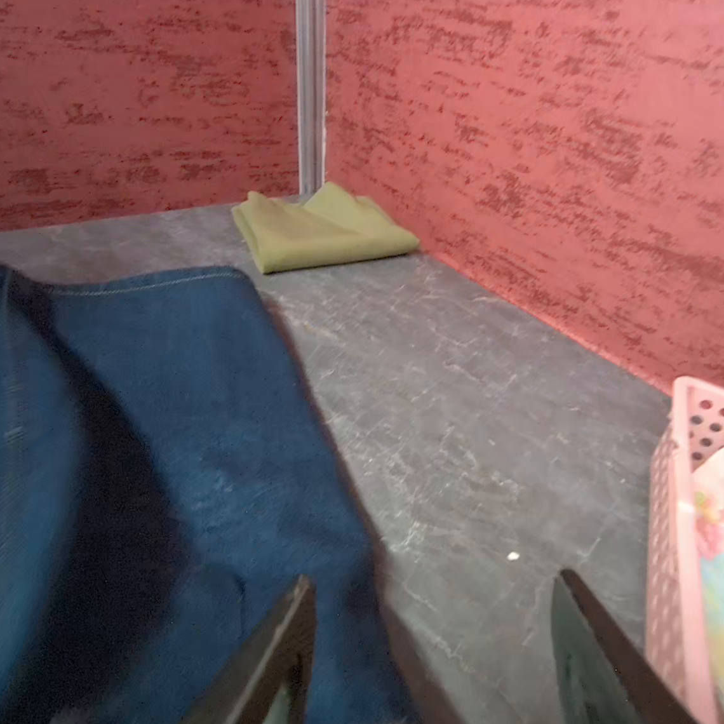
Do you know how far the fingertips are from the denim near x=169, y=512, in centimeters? 24.0
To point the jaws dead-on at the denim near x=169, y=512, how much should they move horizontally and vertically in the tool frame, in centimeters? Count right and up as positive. -16.3, -11.3
